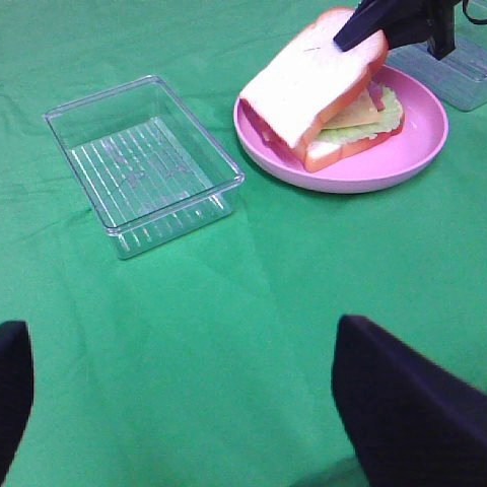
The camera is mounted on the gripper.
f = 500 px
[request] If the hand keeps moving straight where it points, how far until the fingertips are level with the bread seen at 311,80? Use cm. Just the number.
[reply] 39.6
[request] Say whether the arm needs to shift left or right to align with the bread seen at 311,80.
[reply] right
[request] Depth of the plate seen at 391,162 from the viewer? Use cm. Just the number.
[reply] 50.0
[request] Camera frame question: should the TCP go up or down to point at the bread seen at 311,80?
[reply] up
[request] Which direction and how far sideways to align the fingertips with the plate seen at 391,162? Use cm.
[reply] 21.4 to the right
